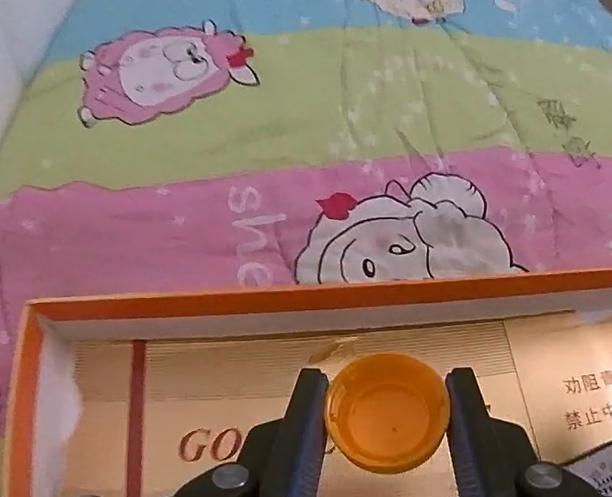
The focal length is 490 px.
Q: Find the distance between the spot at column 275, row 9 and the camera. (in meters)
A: 0.326 meters
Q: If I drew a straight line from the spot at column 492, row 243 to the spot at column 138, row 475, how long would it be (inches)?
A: 7.0 inches
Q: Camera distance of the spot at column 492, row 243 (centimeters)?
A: 21.2 centimeters
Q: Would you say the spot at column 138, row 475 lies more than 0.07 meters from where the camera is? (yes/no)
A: Yes
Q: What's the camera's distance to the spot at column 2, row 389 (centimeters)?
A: 17.3 centimeters
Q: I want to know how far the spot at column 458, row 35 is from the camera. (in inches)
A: 12.3 inches
